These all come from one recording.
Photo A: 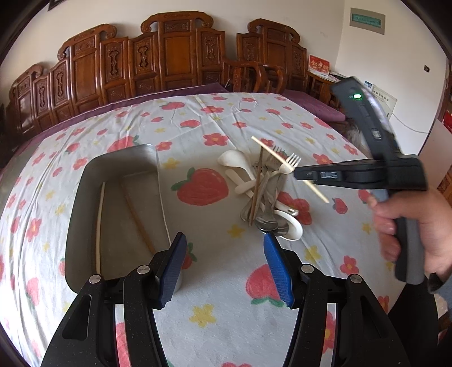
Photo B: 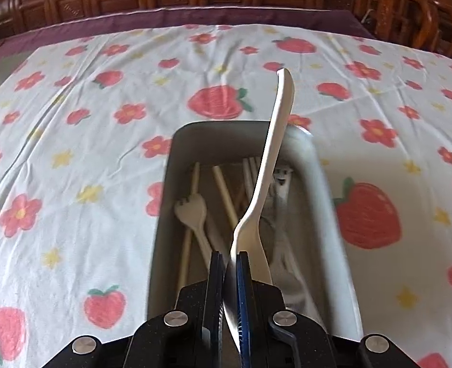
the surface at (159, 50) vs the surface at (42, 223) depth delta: 9.4in
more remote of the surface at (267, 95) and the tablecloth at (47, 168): the surface at (267, 95)
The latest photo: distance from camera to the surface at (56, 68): 18.8in
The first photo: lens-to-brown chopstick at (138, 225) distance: 8.2in
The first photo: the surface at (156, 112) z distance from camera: 18.1in
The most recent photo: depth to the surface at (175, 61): 18.0in
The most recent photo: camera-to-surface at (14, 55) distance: 22.4in
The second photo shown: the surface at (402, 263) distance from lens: 8.8in
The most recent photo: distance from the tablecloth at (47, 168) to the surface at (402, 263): 15.1in
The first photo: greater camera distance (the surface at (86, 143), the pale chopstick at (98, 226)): the surface at (86, 143)
